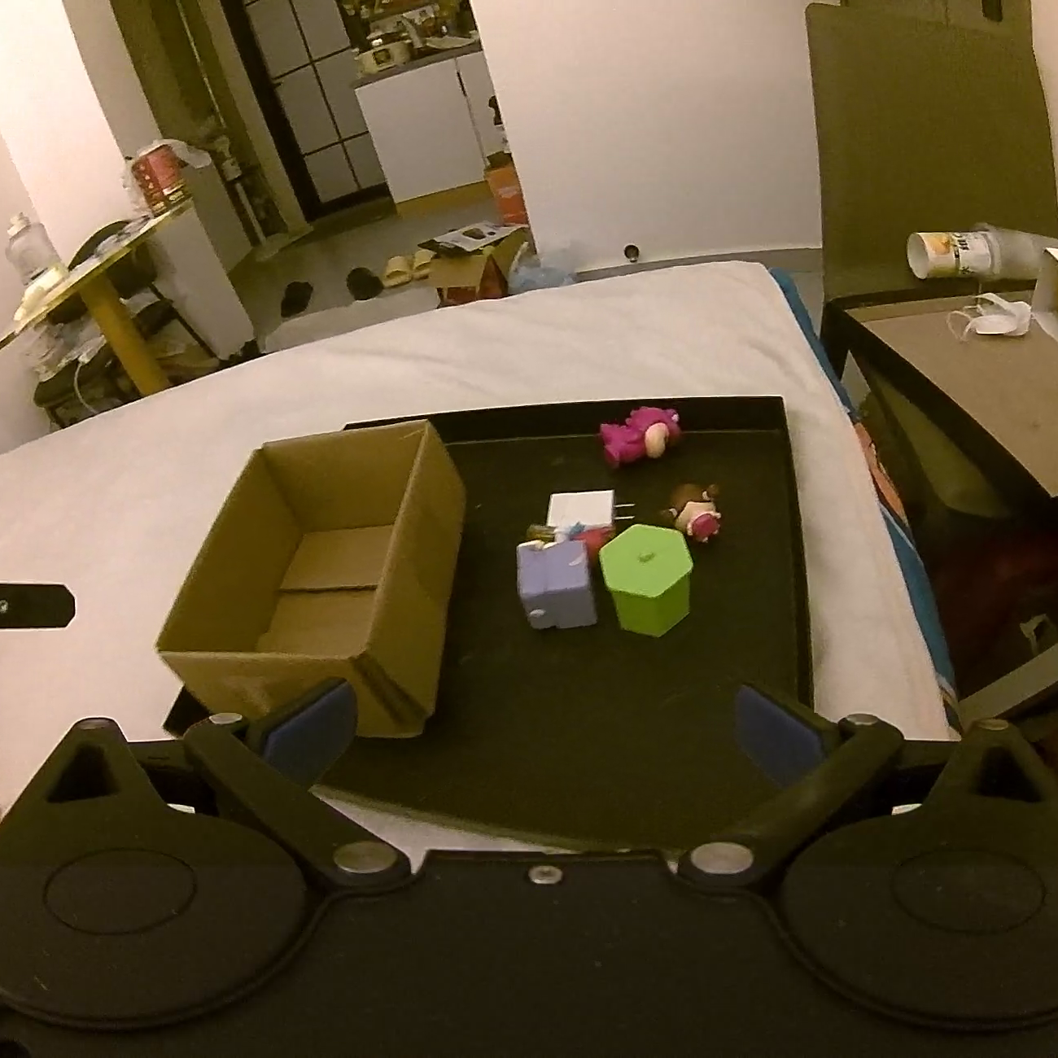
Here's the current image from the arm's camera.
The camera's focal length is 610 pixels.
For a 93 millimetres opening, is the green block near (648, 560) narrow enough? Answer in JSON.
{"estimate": true}
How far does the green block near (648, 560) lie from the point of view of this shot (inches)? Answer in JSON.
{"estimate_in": 13.9}
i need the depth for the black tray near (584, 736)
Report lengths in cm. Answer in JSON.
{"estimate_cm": 33.8}
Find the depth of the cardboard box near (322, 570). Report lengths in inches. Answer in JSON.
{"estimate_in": 18.0}
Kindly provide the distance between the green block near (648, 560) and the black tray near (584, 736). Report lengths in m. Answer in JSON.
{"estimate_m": 0.110}
